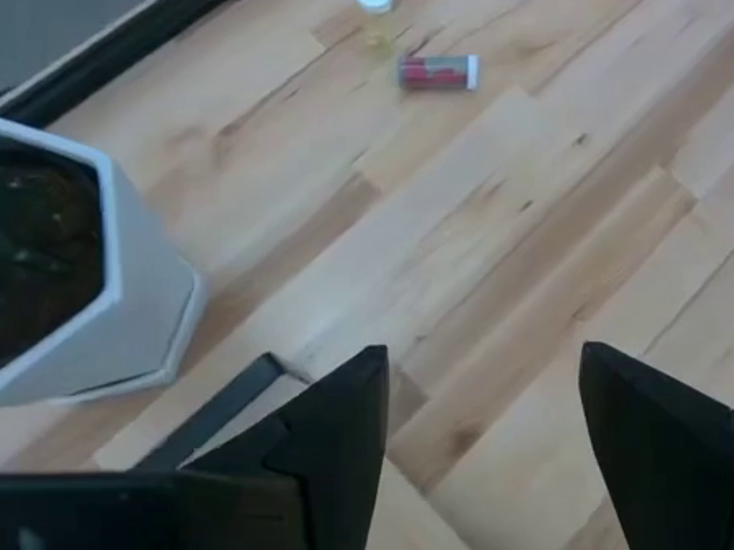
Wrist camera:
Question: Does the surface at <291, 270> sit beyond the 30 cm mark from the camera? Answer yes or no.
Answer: yes

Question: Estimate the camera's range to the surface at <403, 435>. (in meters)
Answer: 0.365 m

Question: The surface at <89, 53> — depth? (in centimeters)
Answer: 45.0 cm

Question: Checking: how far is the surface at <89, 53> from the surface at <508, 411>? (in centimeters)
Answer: 42.6 cm

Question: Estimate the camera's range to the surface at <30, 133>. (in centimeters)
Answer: 29.0 cm

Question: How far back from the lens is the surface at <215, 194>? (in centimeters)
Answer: 42.5 cm

